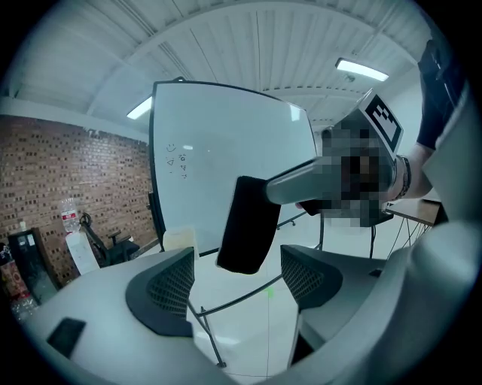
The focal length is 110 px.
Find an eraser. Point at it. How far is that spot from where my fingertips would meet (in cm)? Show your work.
Where the fingertips would meet: pixel (246, 241), depth ~ 11.0 cm
Eraser: pixel (249, 225), depth ~ 12.3 cm
Ahead = object depth - fingertip depth = 12.3 - 11.0 = 1.3 cm
Right of the fingertips ~ 0.4 cm
Down from the fingertips ~ -1.3 cm
Distance = sqrt(ahead**2 + right**2 + down**2) = sqrt(1.3**2 + 0.4**2 + (-1.3)**2) = 1.9 cm
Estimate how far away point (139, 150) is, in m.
2.061
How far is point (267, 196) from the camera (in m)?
0.122
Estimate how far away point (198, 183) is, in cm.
47.4
